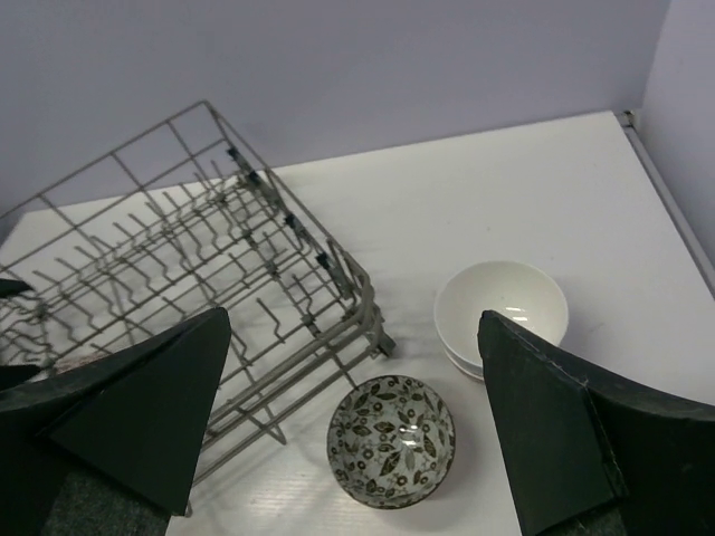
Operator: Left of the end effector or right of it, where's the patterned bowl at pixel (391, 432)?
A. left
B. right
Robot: B.
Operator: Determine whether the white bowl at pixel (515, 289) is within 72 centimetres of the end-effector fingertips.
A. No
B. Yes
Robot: B.
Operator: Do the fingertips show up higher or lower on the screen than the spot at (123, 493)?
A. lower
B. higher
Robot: B.
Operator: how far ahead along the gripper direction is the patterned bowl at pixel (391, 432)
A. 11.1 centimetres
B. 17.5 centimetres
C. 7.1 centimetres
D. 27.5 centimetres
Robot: C.
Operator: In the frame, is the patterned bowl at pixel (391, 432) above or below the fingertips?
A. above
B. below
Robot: B.
